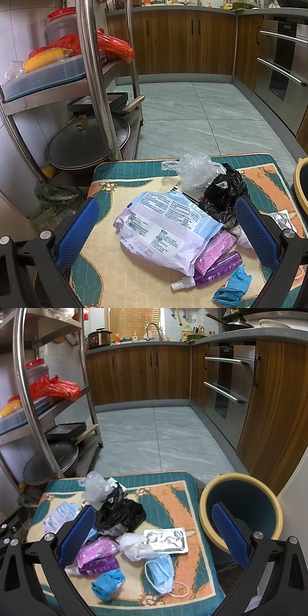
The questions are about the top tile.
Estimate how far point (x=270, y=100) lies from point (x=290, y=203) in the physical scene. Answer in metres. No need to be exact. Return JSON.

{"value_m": 0.88}

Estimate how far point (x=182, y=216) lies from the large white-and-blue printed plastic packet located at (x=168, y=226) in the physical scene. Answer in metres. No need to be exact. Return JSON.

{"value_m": 0.03}

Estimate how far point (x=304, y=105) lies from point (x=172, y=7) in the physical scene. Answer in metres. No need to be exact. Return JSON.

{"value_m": 1.31}

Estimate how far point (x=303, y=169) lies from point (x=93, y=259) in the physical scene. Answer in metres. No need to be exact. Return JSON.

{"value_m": 0.59}

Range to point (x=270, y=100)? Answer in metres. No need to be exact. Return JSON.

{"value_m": 0.89}

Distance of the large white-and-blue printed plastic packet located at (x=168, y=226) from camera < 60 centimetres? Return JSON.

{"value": true}

